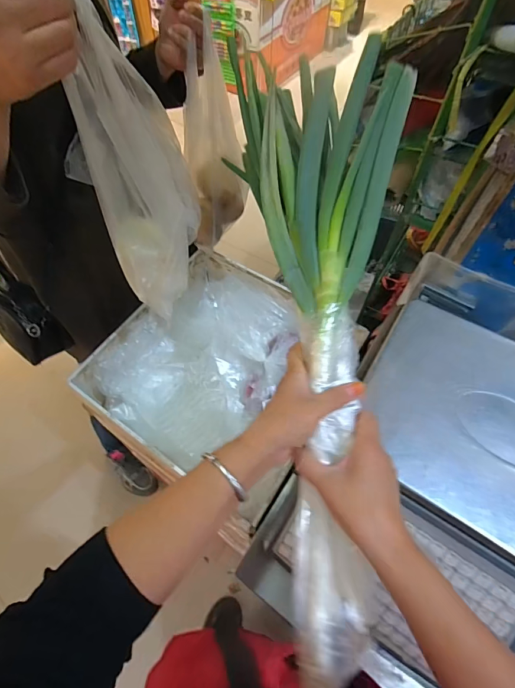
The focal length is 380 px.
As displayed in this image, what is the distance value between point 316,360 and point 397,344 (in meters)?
0.194

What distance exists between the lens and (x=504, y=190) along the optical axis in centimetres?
55.4

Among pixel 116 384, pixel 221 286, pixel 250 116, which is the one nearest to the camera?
pixel 250 116

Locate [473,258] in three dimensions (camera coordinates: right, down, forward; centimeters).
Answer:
(37.8, -15.3, 67.4)

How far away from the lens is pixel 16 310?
67.8 cm

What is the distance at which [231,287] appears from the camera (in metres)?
0.830

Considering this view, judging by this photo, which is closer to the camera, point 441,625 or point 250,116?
point 441,625

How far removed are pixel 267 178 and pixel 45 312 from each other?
1.657 ft

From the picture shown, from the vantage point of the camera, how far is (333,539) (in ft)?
1.225

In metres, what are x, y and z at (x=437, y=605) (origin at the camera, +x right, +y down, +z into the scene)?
(0.129, 0.187, 0.299)

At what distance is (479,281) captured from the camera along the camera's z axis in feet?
2.319

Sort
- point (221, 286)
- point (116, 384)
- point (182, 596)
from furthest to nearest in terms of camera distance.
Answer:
point (182, 596) → point (221, 286) → point (116, 384)

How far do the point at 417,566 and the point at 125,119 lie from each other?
1.538 feet

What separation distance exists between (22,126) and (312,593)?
2.035 ft

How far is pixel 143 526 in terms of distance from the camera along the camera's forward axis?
32.3 centimetres

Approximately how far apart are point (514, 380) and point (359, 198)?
0.330m

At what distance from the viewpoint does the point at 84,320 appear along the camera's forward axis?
29.15 inches

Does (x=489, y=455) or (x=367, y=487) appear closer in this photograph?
(x=367, y=487)

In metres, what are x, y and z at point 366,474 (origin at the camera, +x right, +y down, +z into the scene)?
(0.095, 0.113, 0.350)

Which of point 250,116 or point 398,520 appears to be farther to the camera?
point 250,116

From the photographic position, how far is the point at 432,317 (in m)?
0.547

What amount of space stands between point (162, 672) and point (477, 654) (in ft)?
1.221

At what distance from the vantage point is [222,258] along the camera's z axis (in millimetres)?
835
